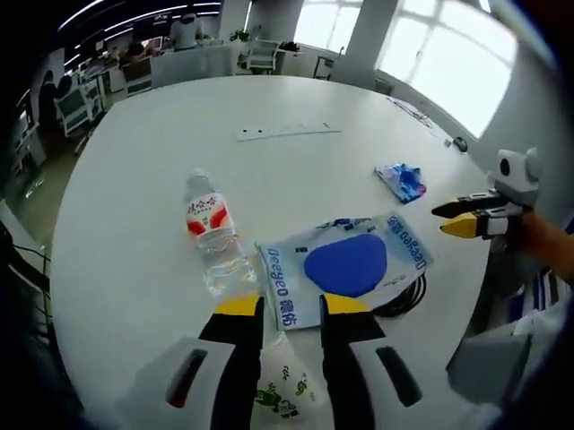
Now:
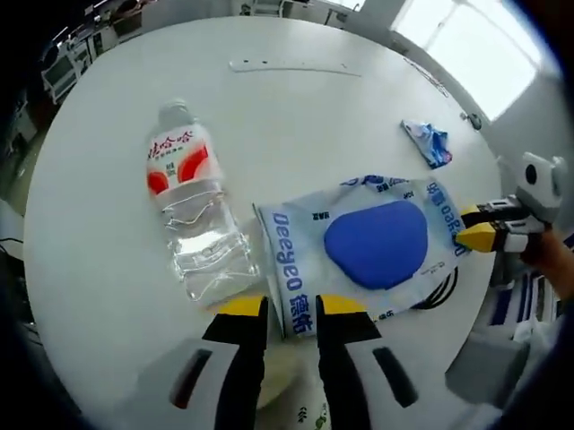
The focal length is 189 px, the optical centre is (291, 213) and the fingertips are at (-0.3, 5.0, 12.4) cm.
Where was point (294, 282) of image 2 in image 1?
[282, 291]
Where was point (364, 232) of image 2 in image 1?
[332, 257]
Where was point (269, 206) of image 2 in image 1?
[266, 244]
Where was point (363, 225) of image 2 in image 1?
[332, 252]
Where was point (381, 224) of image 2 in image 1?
[346, 251]
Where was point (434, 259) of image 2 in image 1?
[394, 273]
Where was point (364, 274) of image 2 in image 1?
[333, 286]
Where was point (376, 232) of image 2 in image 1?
[341, 256]
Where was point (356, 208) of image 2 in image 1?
[328, 242]
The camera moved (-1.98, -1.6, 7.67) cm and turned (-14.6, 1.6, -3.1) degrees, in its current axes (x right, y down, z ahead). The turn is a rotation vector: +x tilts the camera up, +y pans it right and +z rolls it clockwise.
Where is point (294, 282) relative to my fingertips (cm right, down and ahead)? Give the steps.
Match in image 1: (282, 291)
Lens distortion: too large to triangulate
Depth by eye ~ 12.4 cm
Right of the camera ~ 0.2 cm
Down from the camera ~ 4.8 cm
From the fingertips = (right, down, depth) - fingertips = (0.2, 4.8, 12.4) - (-0.3, 5.0, 12.4) = (0.5, -0.2, 0.0) cm
Is that point where the fingertips would close? yes
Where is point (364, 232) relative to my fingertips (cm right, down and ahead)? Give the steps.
Match in image 1: (332, 257)
Lens distortion: small
With the camera's turn undone = (332, 257) rotated by (14.6, -1.6, 3.1) degrees = (324, 210)
Parallax in x = 324 - 364 = -40 px
Pixels from centre = 324 - 291 = 33 px
Depth = (focal length * move right - pixels from centre * move ahead) / parallax = (189 * (-1.98) - 33 * 7.67) / (-40) = (-374.22 - 253.11) / (-40) = -627.33 / (-40) = 15.7 cm
Right of the camera ~ 6.4 cm
Down from the camera ~ 1.7 cm
From the fingertips = (right, down, depth) - fingertips = (6.4, 1.7, 15.7) - (-0.3, 5.0, 12.4) = (6.7, -3.3, 3.3) cm
Is that point where the fingertips would close? no
